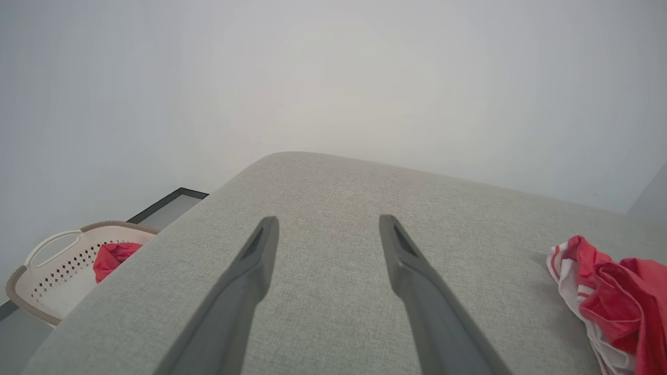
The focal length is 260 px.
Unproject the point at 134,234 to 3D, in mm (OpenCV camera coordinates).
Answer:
(-489, 86, 608)

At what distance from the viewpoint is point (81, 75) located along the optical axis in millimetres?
584

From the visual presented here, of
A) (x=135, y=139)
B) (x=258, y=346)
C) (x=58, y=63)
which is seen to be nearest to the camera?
(x=258, y=346)

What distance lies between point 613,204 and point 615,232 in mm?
414

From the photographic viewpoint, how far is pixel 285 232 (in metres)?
0.301

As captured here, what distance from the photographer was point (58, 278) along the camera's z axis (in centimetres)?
52.6

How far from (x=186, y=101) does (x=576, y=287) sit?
0.975 meters

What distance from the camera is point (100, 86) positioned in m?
0.633

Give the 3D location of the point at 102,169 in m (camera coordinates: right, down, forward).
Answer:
(-0.656, -0.085, 0.696)

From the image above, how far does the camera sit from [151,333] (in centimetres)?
20.3

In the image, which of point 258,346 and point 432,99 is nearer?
point 258,346

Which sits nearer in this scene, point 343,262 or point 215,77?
point 343,262

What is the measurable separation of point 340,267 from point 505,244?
0.202m

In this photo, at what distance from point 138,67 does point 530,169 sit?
1.129 metres

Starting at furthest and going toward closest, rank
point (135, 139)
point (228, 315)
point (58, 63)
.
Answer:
1. point (135, 139)
2. point (58, 63)
3. point (228, 315)

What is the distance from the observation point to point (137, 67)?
0.734 m

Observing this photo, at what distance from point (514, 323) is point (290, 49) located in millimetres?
691

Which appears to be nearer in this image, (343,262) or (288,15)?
(343,262)

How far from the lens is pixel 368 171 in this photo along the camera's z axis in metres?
0.461

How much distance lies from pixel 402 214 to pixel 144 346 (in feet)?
0.972

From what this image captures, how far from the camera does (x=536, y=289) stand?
0.247 meters

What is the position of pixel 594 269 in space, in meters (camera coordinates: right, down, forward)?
(0.222, 0.060, 0.207)

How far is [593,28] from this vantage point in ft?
1.527
